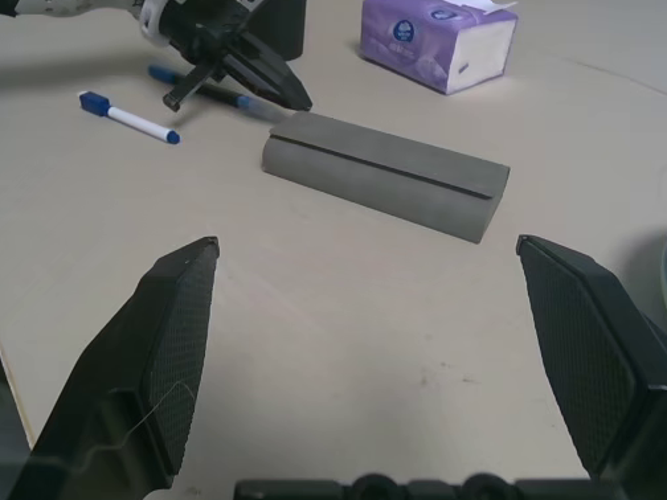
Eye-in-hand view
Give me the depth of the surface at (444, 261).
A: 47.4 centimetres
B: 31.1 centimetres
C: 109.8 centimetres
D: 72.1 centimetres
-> B: 31.1 centimetres
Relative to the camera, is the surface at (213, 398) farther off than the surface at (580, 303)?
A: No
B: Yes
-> B: Yes
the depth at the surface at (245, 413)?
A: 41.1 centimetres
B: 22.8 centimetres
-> B: 22.8 centimetres
